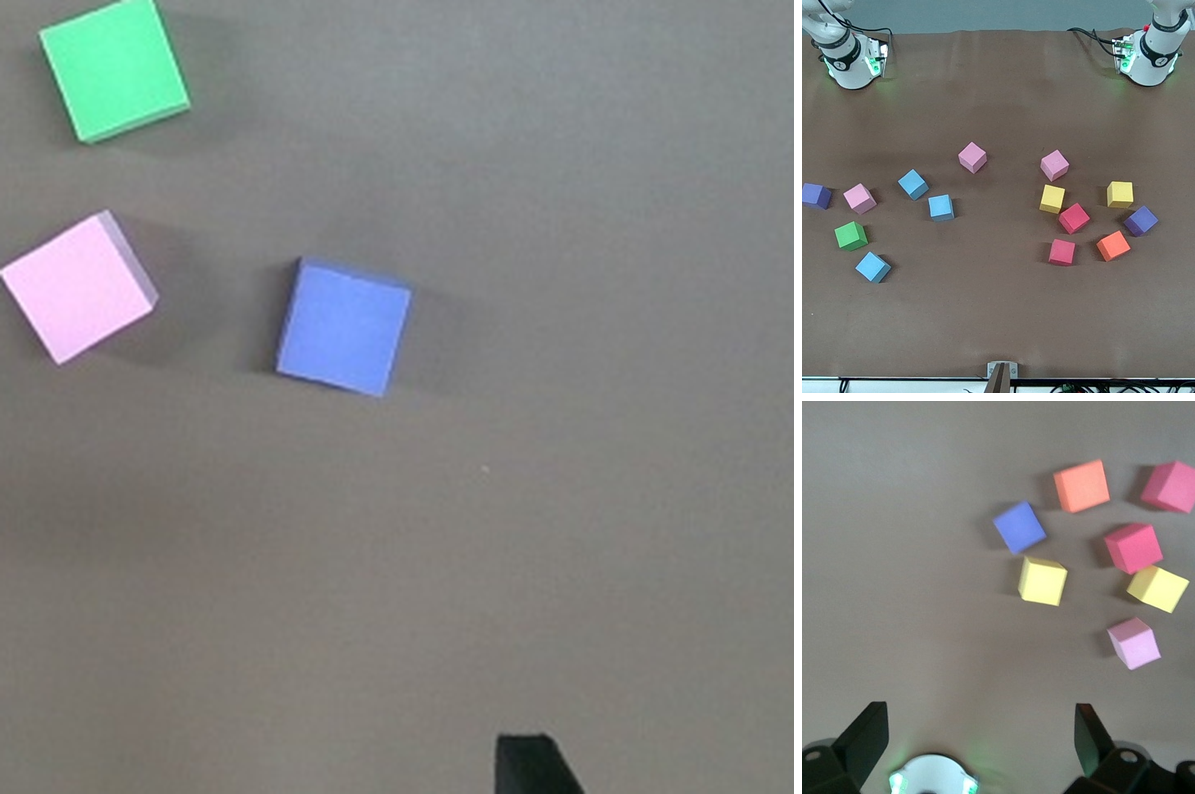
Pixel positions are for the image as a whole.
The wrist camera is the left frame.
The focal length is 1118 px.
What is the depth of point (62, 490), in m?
0.678
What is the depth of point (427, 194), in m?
0.643
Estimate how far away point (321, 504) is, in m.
0.675
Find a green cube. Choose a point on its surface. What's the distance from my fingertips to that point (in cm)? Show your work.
Where the fingertips would meet: pixel (169, 757), depth ≈ 16.4 cm
Green cube: pixel (116, 65), depth ≈ 57.8 cm
Forward = object depth - fingertip depth = 57.8 - 16.4 = 41.4 cm
Right of the fingertips ≈ -5.5 cm
Down from the fingertips ≈ -20.9 cm
Distance = sqrt(forward^2 + right^2 + down^2) = sqrt(41.4^2 + (-5.5)^2 + (-20.9)^2) = 46.7 cm
